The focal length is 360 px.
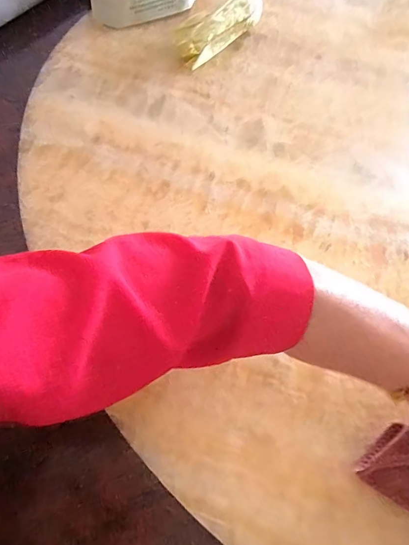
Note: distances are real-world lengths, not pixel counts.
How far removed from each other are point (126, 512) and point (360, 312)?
20.6 centimetres

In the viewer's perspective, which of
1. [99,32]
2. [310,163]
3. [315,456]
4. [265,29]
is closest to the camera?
[315,456]

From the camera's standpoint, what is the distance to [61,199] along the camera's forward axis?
366mm

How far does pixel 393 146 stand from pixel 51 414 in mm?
507

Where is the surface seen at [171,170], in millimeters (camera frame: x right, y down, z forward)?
(-39, -117, 402)

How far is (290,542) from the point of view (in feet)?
0.862

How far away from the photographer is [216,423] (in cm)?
28.9

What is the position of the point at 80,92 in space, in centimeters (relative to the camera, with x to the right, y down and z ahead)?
(-16.0, -23.3, 44.3)

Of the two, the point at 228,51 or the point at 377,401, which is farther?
the point at 228,51

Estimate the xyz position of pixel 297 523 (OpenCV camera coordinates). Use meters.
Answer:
(0.064, 0.174, 0.269)

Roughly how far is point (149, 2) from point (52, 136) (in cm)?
28.5

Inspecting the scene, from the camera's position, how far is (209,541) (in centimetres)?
25.6

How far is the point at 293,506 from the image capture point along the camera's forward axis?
0.895ft

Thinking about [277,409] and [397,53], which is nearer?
[277,409]

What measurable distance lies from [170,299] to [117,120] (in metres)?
0.327

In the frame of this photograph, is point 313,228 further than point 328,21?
No

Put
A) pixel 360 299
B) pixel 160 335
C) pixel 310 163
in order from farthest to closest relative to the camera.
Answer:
pixel 310 163 → pixel 360 299 → pixel 160 335

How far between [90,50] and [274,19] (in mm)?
312

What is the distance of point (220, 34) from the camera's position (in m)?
0.502

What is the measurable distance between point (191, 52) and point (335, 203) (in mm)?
289

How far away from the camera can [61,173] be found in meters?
0.381

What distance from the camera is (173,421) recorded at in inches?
11.20

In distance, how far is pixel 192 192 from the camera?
15.58 inches
